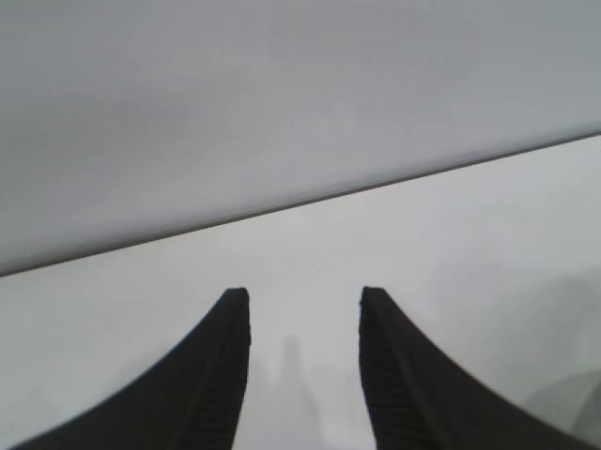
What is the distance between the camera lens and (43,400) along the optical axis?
0.841 feet

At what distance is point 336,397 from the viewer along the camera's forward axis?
0.856 feet

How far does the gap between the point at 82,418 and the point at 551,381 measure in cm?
26.6

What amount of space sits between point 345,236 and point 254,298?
0.224ft

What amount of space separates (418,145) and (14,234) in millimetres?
251

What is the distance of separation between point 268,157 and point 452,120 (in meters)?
0.121

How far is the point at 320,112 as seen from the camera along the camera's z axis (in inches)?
10.38

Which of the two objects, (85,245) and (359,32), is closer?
(359,32)

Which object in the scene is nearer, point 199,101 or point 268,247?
point 199,101

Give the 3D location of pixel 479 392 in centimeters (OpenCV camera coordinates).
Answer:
(2.7, 2.8, 7.6)

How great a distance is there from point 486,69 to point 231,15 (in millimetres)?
154

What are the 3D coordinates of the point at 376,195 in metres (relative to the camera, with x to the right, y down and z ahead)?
(0.046, -0.011, 0.319)

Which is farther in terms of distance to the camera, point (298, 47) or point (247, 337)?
point (298, 47)

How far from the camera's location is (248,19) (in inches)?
7.74

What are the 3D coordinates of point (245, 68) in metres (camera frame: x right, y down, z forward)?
(-0.028, -0.065, 0.220)

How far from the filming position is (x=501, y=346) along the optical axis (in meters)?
0.275

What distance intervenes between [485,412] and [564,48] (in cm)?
27.0

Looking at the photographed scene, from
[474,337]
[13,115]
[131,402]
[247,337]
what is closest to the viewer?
[131,402]

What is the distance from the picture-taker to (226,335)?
9.4 cm

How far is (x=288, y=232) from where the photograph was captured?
304 mm

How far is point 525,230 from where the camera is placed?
31.1 cm

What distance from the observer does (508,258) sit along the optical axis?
0.988 feet

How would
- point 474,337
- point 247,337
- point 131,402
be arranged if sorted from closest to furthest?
point 131,402
point 247,337
point 474,337
